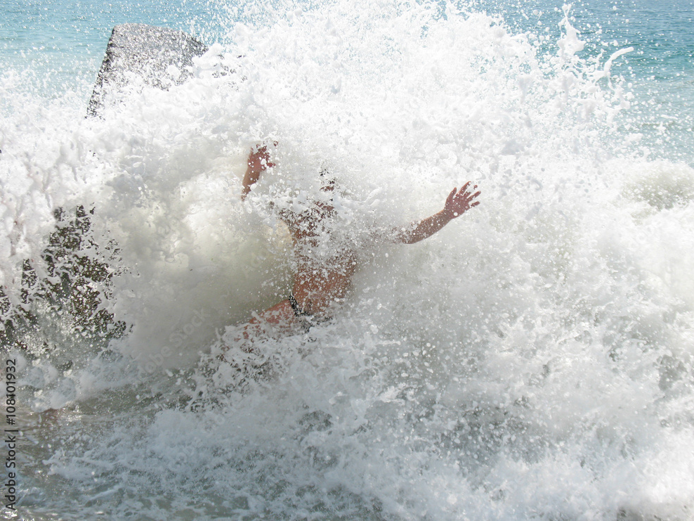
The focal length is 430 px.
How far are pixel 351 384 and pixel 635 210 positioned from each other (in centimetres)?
241

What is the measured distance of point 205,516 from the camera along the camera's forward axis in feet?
5.20

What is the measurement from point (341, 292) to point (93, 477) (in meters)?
1.35

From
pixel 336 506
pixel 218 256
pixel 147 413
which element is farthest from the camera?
pixel 218 256

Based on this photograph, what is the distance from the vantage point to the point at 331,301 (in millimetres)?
2326

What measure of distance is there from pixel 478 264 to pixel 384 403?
986 mm

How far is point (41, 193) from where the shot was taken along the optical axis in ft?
6.96

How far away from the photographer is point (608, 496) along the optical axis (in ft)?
5.66

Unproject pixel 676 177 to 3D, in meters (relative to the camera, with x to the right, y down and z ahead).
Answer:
(2.69, -0.68, 3.51)

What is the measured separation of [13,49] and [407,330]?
9.28m

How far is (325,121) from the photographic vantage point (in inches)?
94.0

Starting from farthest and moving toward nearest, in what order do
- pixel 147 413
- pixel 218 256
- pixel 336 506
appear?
1. pixel 218 256
2. pixel 147 413
3. pixel 336 506

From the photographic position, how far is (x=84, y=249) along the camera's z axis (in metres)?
2.22

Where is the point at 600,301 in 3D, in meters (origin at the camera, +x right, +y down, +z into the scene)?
(1.42, 0.23, 2.40)

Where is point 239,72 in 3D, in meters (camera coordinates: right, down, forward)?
(-0.58, -1.01, 2.29)

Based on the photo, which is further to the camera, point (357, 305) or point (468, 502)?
point (357, 305)

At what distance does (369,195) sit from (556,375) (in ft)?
4.29

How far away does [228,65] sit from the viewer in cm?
226

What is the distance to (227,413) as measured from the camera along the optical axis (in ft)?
6.62

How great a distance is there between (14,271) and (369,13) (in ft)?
10.8

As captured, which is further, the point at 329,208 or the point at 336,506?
the point at 329,208

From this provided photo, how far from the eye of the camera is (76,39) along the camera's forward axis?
8.20m

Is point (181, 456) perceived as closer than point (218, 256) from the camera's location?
Yes
